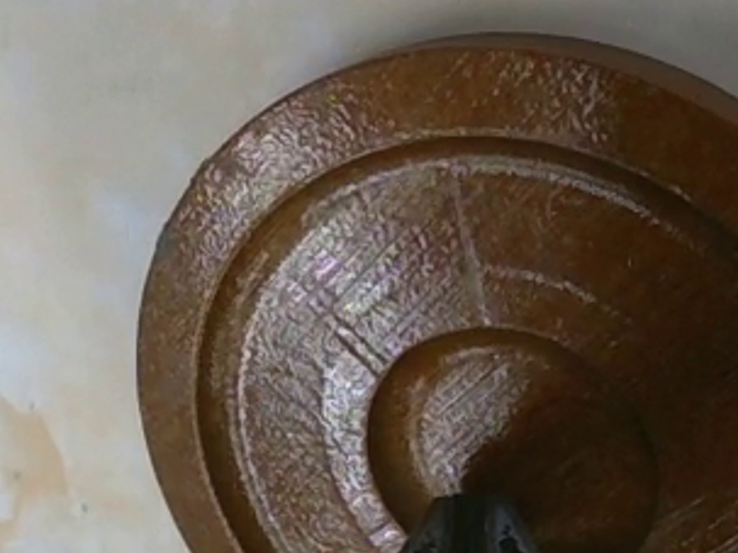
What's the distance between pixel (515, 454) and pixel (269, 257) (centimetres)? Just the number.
4.1
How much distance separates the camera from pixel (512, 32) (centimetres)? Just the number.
12.6
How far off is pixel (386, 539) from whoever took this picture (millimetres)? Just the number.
149
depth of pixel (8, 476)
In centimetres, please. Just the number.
19.2
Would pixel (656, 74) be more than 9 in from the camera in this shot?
No
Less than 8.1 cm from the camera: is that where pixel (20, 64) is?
No
